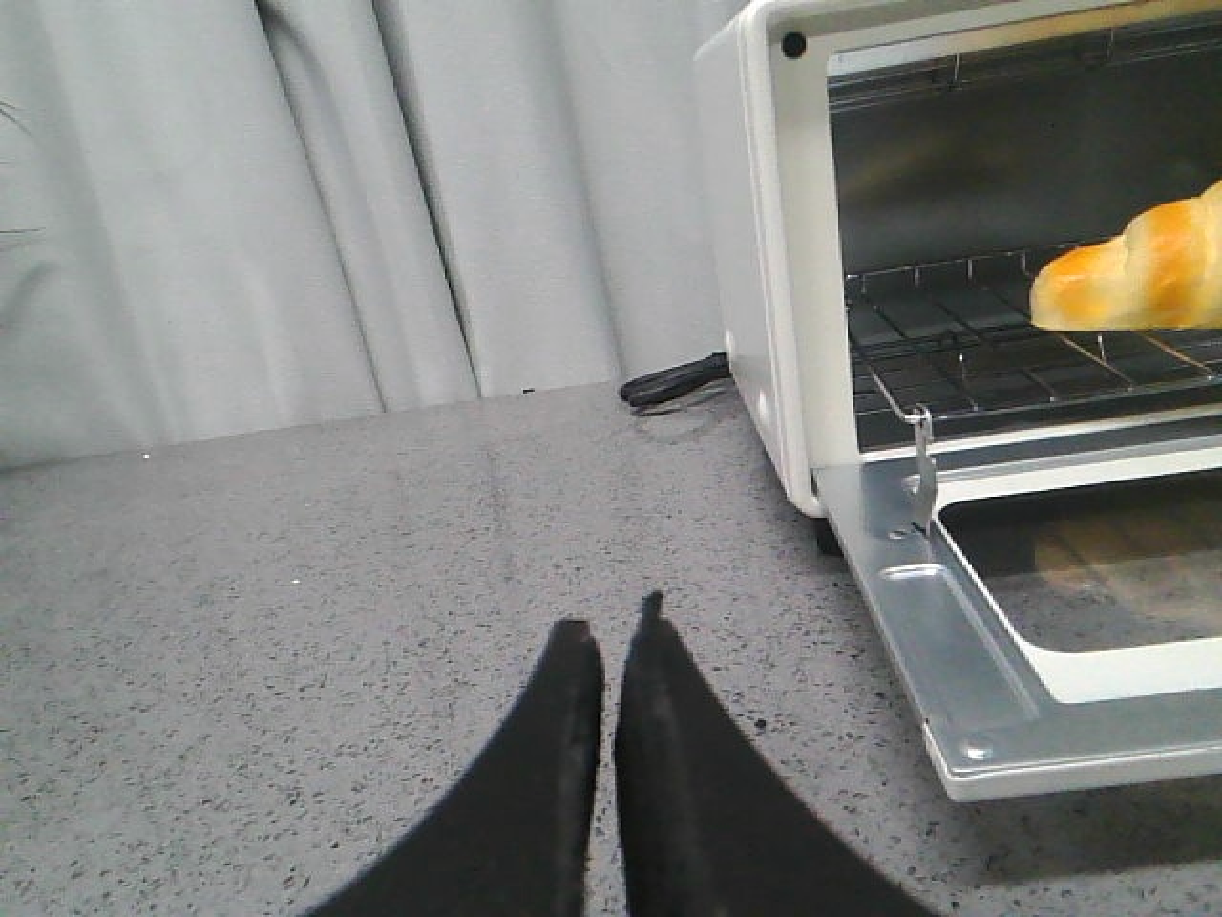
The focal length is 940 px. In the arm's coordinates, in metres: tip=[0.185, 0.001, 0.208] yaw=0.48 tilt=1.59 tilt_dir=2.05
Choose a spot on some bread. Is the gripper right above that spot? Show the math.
Bread: at (1156, 276)
Where the gripper would land: below the image
Error right in the image: about 0.179 m
Error up in the image: about 0.205 m
Image right, in the arm's axes = (cos(yaw), sin(yaw)) = (cos(0.48), sin(0.48)) = (0.887, 0.462)
Image up, in the arm's axes = (-sin(yaw), cos(yaw)) = (-0.462, 0.887)
Move = error right * image right + error up * image up = 0.179 * (0.887, 0.462) + 0.205 * (-0.462, 0.887) = (0.064, 0.265) m
New position = tip + move = (0.185, 0.001) + (0.064, 0.265) = (0.249, 0.266) m
Distance to move = sqrt(0.064^2 + 0.265^2) = 0.273 m
Lined up (within 0.02 m)? 0.273 >= 0.02, so no
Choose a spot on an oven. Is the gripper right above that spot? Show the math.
Oven: at (1012, 478)
Where the gripper would land: below the image
Error right in the image: about 0.132 m
Error up in the image: about 0.199 m
Image right, in the arm's axes = (cos(yaw), sin(yaw)) = (cos(0.48), sin(0.48)) = (0.887, 0.462)
Image up, in the arm's axes = (-sin(yaw), cos(yaw)) = (-0.462, 0.887)
Move = error right * image right + error up * image up = 0.132 * (0.887, 0.462) + 0.199 * (-0.462, 0.887) = (0.025, 0.237) m
New position = tip + move = (0.185, 0.001) + (0.025, 0.237) = (0.210, 0.238) m
Distance to move = sqrt(0.025^2 + 0.237^2) = 0.238 m
Lined up (within 0.02 m)? 0.238 >= 0.02, so no
